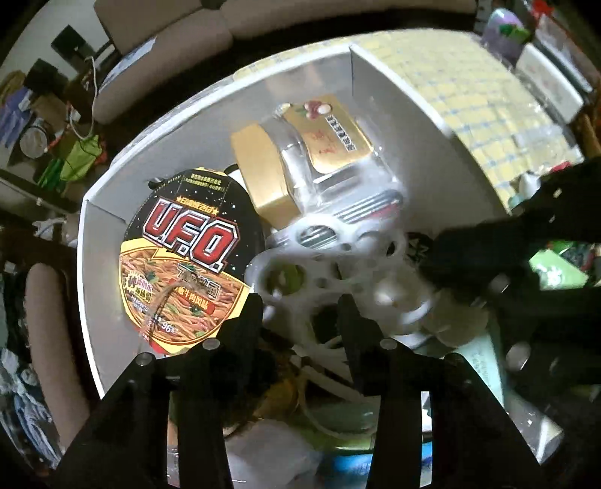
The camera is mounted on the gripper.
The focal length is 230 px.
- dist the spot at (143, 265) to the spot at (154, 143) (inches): 4.4
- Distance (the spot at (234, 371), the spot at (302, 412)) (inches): 3.9
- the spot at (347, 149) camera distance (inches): 6.2
